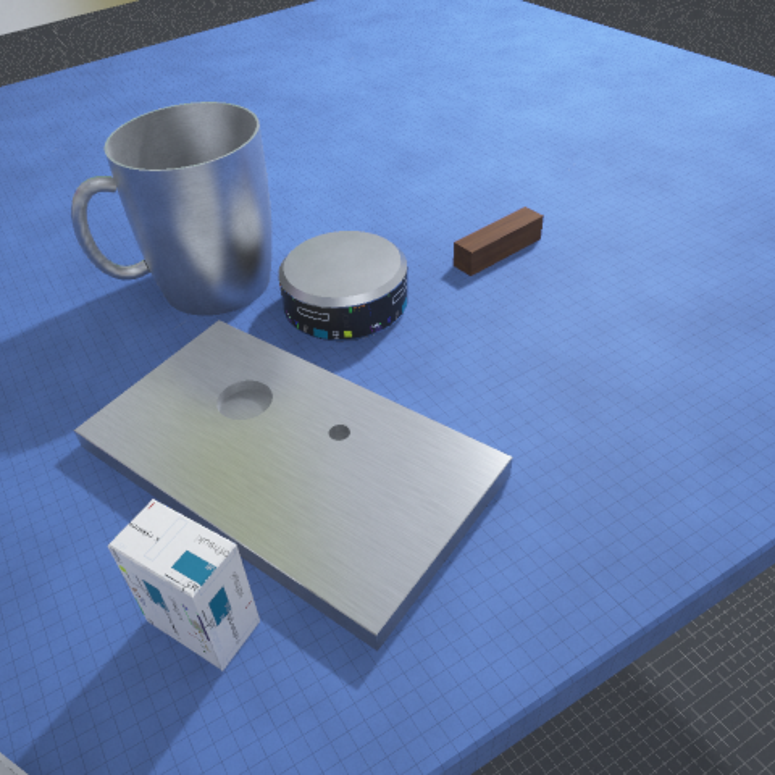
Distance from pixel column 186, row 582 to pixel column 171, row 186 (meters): 0.25
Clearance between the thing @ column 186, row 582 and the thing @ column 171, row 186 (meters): 0.20
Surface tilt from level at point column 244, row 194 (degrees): 89
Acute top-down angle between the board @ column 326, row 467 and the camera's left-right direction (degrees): 35
